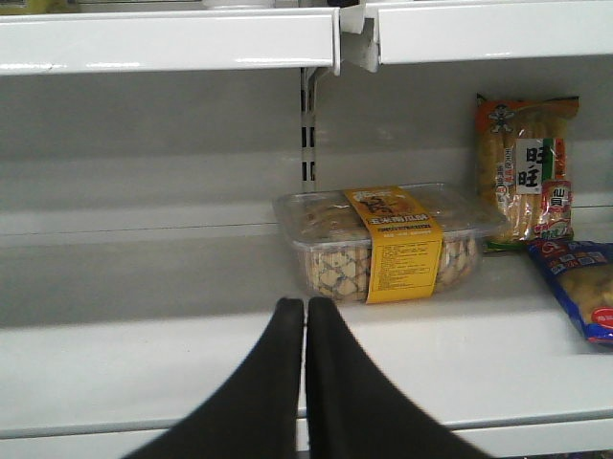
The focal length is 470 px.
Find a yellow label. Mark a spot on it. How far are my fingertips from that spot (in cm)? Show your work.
Where the fingertips would meet: pixel (308, 331), depth ≈ 12.0 cm
Yellow label: pixel (405, 234), depth ≈ 47.9 cm
Ahead = object depth - fingertip depth = 47.9 - 12.0 = 35.9 cm
Right of the fingertips ≈ 9.8 cm
Down from the fingertips ≈ -0.8 cm
Distance = √(ahead² + right² + down²) = √(35.9² + 9.8² + (-0.8)²) = 37.2 cm
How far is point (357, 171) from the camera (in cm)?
67.8
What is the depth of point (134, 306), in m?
0.54
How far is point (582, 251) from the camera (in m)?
0.55
